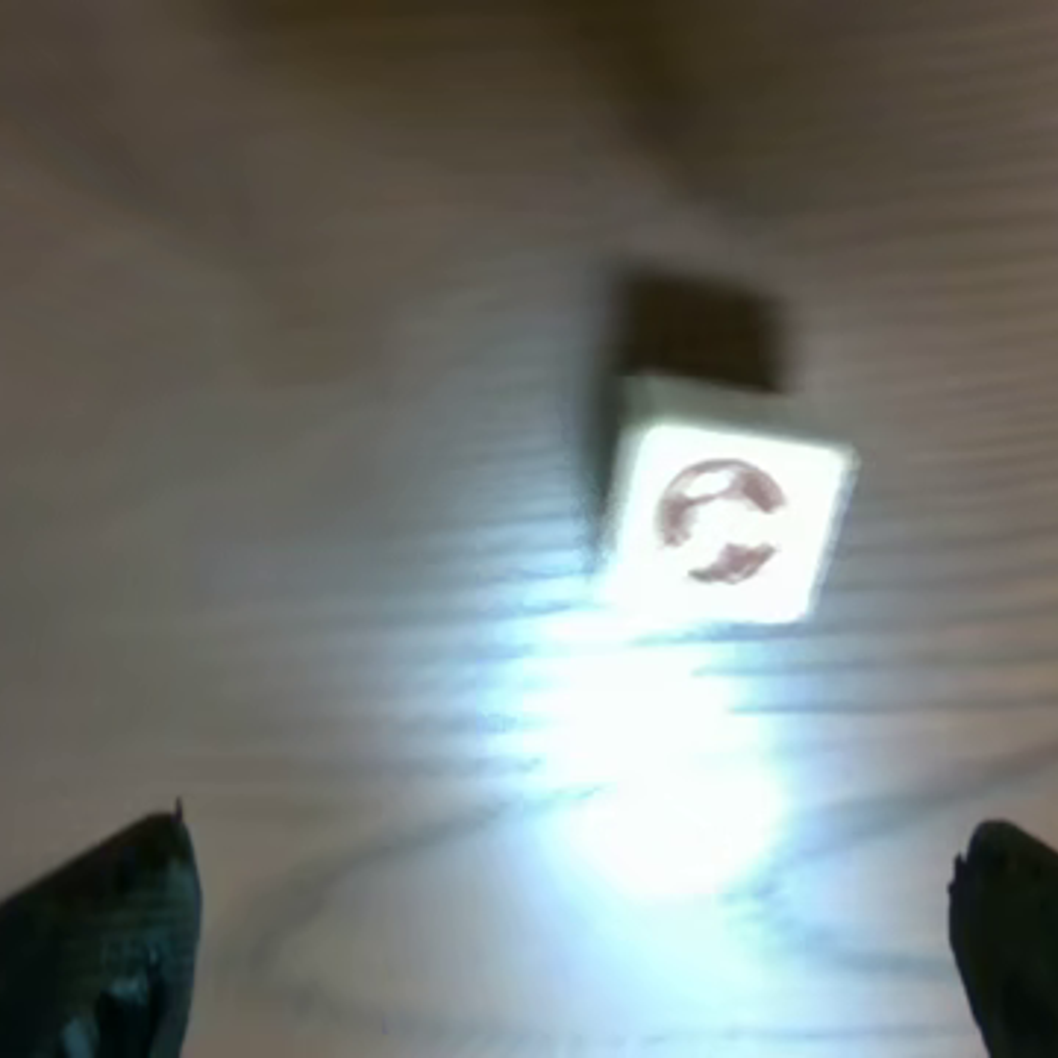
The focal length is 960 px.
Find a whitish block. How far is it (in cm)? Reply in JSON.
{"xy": [730, 483], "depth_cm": 14.2}
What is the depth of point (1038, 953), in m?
0.079
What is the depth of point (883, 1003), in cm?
22.0
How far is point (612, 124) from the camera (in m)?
0.148
